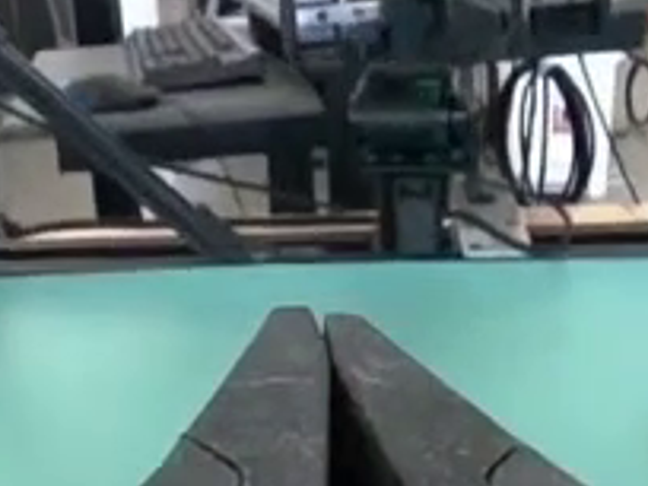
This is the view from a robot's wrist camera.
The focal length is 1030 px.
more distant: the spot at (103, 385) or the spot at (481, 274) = spot at (481, 274)
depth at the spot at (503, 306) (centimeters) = 75
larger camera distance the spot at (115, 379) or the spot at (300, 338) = spot at (115, 379)
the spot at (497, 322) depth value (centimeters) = 72
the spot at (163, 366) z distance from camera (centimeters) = 67
